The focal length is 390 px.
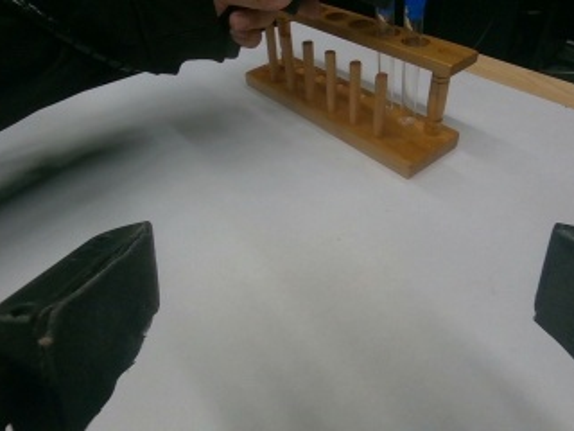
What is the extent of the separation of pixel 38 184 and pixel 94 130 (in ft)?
0.286

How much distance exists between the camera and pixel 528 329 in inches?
8.42

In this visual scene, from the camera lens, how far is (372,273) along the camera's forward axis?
25.2 cm

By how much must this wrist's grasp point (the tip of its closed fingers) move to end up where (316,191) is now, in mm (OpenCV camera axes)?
(10, -26, 204)

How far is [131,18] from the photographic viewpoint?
30.5cm

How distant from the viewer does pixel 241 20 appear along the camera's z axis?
322 millimetres

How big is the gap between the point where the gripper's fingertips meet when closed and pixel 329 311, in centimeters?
13.5

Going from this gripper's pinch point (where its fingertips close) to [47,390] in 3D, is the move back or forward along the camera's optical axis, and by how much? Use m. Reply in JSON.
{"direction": "back", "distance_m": 0.053}

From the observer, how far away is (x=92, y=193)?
339mm

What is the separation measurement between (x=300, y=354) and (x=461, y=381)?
86 millimetres

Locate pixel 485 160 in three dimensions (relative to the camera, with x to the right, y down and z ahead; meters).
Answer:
(0.169, -0.047, 0.324)

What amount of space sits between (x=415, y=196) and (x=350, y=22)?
0.167 metres

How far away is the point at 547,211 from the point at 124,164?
0.355 meters

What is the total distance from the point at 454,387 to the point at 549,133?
0.268 metres

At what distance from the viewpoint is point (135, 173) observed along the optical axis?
1.160 ft

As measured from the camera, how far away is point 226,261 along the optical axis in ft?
0.891

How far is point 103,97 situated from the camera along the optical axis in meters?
0.465

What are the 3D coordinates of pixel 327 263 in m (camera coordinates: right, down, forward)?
(0.027, 0.032, 0.262)

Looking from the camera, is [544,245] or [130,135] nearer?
[544,245]

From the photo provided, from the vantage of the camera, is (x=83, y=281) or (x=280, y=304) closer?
(x=83, y=281)

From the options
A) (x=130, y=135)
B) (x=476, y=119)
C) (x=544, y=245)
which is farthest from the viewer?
(x=130, y=135)

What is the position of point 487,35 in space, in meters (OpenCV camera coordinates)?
(0.734, -0.662, 1.386)

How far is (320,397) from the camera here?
0.200 m

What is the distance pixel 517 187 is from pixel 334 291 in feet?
0.575

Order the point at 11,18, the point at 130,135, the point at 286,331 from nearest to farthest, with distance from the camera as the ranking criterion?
the point at 286,331
the point at 11,18
the point at 130,135

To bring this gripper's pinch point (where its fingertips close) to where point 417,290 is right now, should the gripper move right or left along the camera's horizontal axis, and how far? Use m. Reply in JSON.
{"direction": "right", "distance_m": 0.067}

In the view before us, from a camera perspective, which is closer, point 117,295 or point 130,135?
point 117,295
